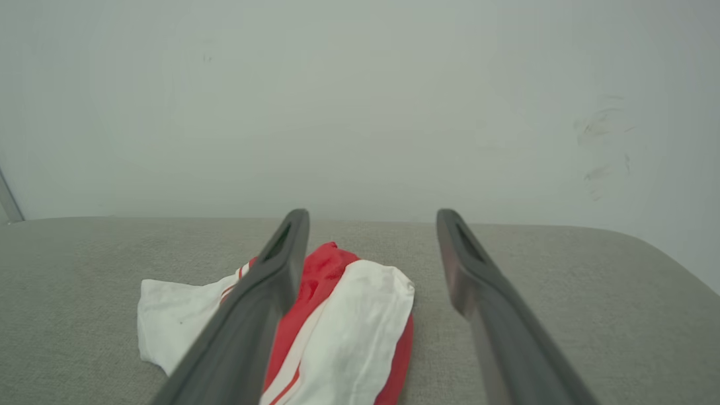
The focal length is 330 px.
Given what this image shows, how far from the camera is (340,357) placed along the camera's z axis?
189 mm

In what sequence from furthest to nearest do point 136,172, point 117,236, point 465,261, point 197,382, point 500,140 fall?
1. point 136,172
2. point 500,140
3. point 117,236
4. point 465,261
5. point 197,382

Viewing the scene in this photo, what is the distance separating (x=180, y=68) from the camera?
25.24 inches

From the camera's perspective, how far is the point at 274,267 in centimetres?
8.5

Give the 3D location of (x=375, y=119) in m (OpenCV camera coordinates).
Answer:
(0.030, -0.161, 0.626)

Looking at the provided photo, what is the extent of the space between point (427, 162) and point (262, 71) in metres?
0.37

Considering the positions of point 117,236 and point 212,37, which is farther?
point 212,37

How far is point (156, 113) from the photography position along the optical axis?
68.7 cm

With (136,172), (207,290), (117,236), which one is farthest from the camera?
(136,172)

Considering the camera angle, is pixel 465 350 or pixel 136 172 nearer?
pixel 465 350

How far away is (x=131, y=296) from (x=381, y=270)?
0.28 m

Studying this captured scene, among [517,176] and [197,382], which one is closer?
[197,382]

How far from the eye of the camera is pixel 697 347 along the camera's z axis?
0.836ft

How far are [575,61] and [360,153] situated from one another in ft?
1.37

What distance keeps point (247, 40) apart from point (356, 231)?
425 mm

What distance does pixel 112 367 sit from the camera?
26.1 centimetres

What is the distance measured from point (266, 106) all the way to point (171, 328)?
477 mm

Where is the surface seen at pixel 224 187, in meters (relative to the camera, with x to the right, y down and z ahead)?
(-0.305, -0.035, 0.732)

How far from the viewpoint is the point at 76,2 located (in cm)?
61.7

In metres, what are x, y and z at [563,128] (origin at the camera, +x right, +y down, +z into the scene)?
(0.378, -0.138, 0.581)

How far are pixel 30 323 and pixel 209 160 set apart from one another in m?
0.46

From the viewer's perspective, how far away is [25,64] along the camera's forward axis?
26.87 inches

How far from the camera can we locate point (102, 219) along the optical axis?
0.56 metres
